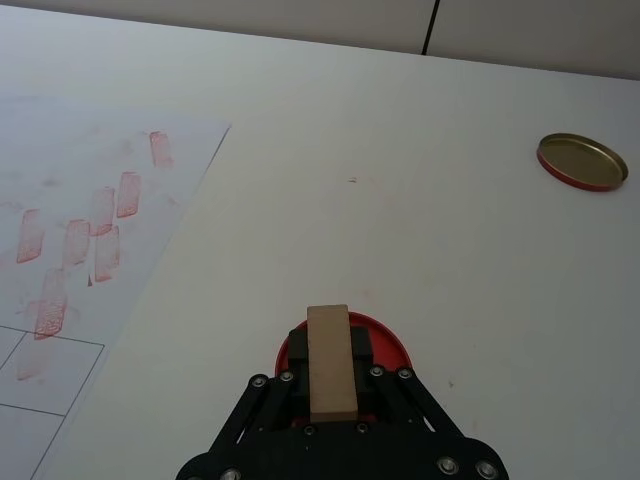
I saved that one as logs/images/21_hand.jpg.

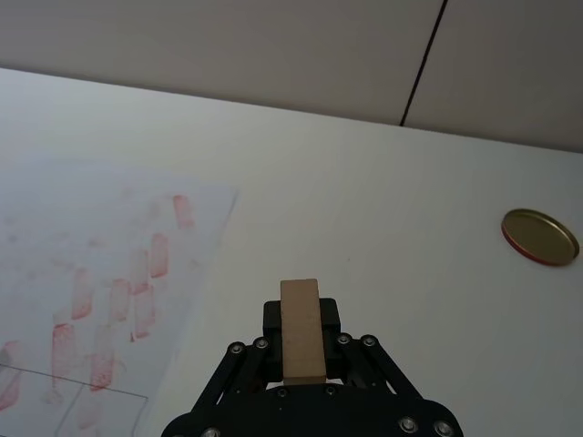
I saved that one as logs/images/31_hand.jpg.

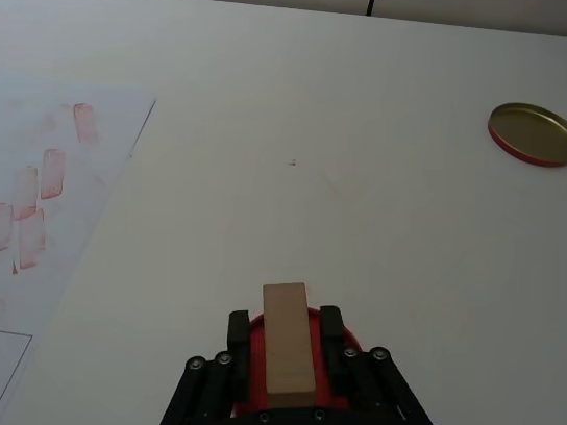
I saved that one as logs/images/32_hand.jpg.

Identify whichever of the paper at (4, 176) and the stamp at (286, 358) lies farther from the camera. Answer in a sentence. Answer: Depth comparison of the paper at (4, 176) and the stamp at (286, 358): the farther is the paper.
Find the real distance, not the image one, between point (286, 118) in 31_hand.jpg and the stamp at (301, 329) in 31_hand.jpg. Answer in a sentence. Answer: A straight line from point (286, 118) in 31_hand.jpg to the stamp at (301, 329) in 31_hand.jpg would be 31.8cm long.
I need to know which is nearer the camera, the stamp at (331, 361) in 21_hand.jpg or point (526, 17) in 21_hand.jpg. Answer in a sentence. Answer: Of point (526, 17) in 21_hand.jpg and the stamp at (331, 361) in 21_hand.jpg, the one nearer the lens is the stamp at (331, 361) in 21_hand.jpg.
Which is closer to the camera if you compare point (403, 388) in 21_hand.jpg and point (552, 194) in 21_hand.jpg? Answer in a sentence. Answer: Looking at point (403, 388) in 21_hand.jpg and point (552, 194) in 21_hand.jpg, what sits nearer the lens is point (403, 388) in 21_hand.jpg.
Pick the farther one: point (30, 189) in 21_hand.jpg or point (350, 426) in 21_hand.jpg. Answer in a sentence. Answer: Checking point (30, 189) in 21_hand.jpg against point (350, 426) in 21_hand.jpg, the farther from the camera turns out to be point (30, 189) in 21_hand.jpg.
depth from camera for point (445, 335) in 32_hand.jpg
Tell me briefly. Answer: The photo places point (445, 335) in 32_hand.jpg at a depth of 21.2cm.
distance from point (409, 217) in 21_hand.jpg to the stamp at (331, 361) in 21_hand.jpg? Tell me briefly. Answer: Point (409, 217) in 21_hand.jpg and the stamp at (331, 361) in 21_hand.jpg are 14.6cm apart.
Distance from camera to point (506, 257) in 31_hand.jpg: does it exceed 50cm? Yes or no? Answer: No
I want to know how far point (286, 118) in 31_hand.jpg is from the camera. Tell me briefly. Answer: The depth of point (286, 118) in 31_hand.jpg is 42.3cm.
